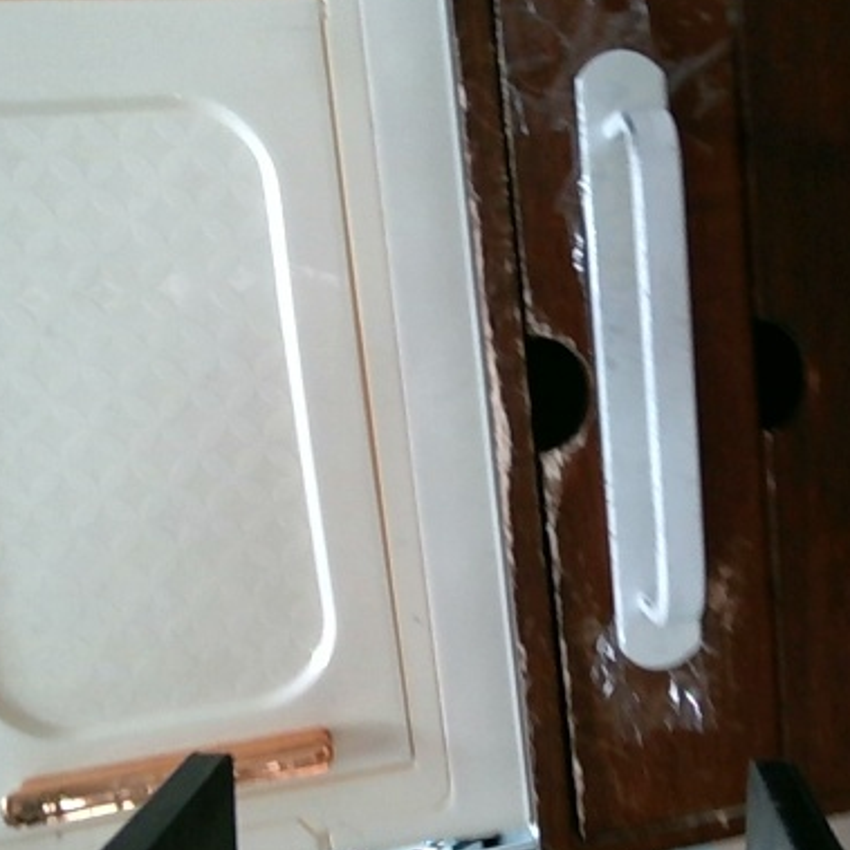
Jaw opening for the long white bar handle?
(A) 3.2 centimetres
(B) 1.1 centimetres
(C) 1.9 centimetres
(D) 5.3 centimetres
A
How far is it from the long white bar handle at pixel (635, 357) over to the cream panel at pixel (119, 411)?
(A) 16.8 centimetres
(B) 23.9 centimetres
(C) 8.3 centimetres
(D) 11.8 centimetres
A
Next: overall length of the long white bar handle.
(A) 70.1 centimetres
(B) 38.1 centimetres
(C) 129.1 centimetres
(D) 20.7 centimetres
D
